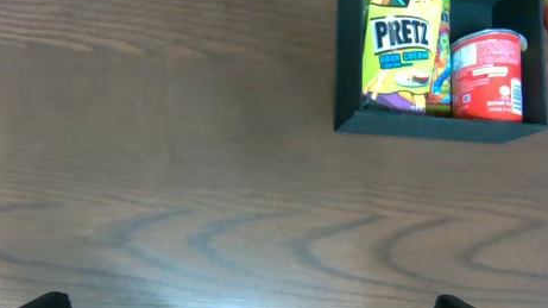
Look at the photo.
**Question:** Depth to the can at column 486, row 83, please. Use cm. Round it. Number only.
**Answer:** 40

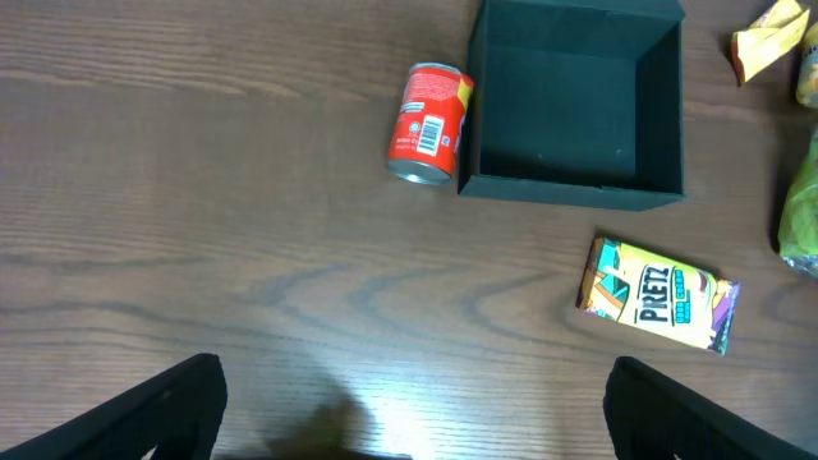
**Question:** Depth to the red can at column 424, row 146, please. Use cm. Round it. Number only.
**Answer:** 38

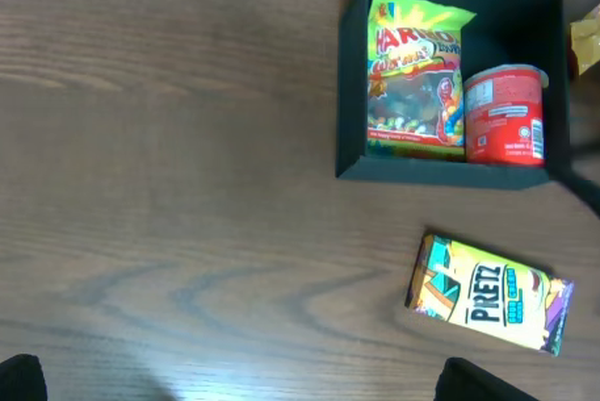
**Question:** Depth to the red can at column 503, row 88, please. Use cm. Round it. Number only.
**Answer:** 40

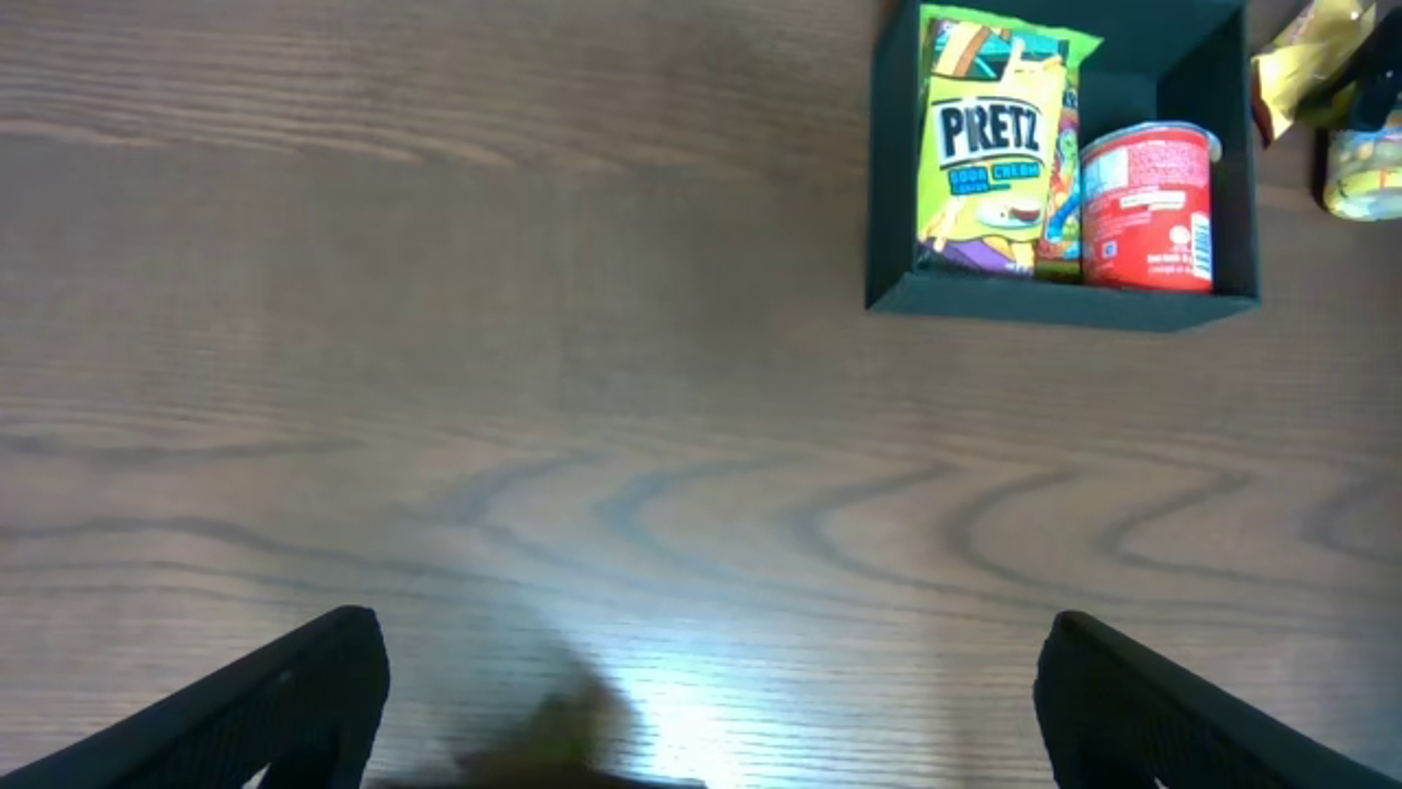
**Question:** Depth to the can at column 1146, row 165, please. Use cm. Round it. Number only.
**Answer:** 40

